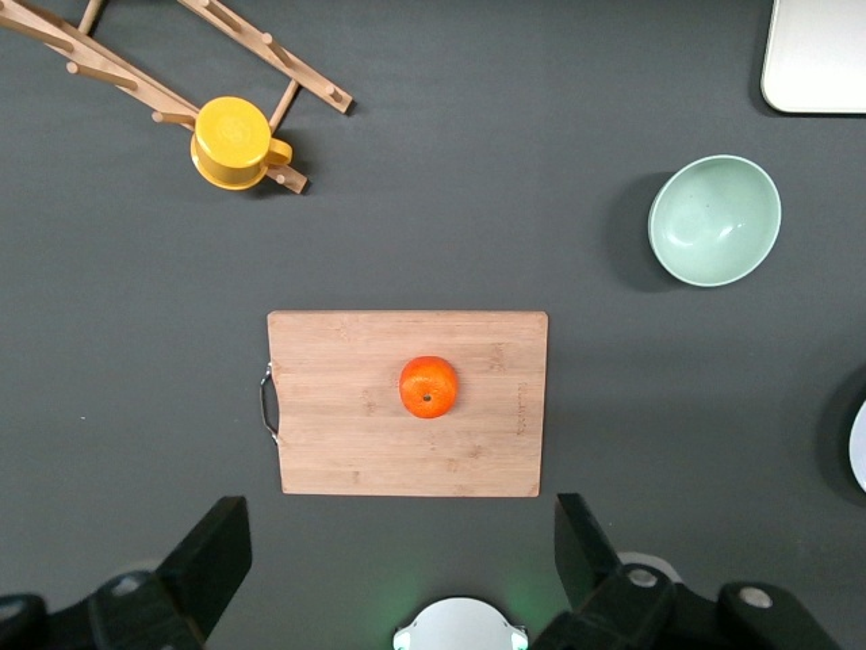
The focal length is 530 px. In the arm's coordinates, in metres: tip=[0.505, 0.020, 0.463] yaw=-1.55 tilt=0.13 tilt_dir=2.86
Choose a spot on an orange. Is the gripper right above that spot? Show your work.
Orange: at (428, 378)
Going straight down, the gripper lands at: (443, 299)
Error right in the image ≈ -0.017 m
Error up in the image ≈ -0.076 m
Image right, in the arm's axes = (cos(yaw), sin(yaw)) = (cos(-1.55), sin(-1.55)) = (0.021, -1.000)
Image up, in the arm's axes = (-sin(yaw), cos(yaw)) = (1.000, 0.021)
Move = error right * image right + error up * image up = -0.017 * (0.021, -1.000) + (-0.076) * (1.000, 0.021) = (-0.076, 0.015) m
New position = tip + move = (0.505, 0.020) + (-0.076, 0.015) = (0.429, 0.035) m
Distance to move = sqrt((-0.076)^2 + 0.015^2) = 0.077 m
Lined up (within 0.02 m)? 0.077 >= 0.02, so no
